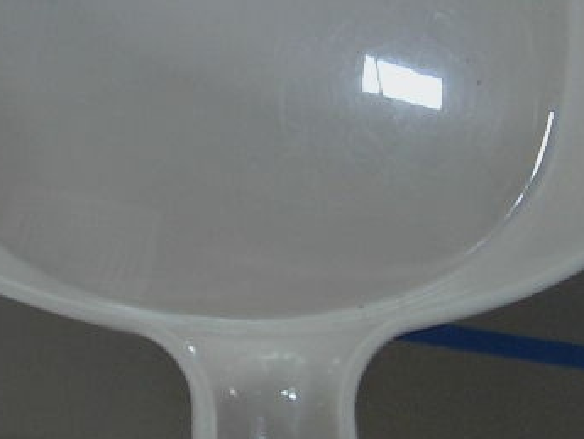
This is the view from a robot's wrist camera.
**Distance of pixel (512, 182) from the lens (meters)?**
Looks like 0.22 m.

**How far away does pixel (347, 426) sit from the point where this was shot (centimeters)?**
Looks like 16 cm.

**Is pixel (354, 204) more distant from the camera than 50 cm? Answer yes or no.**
no

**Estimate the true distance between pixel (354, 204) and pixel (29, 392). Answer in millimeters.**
207 mm or so.

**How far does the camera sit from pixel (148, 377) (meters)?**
I'd estimate 0.35 m.

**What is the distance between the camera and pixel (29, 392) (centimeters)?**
35 cm or so.

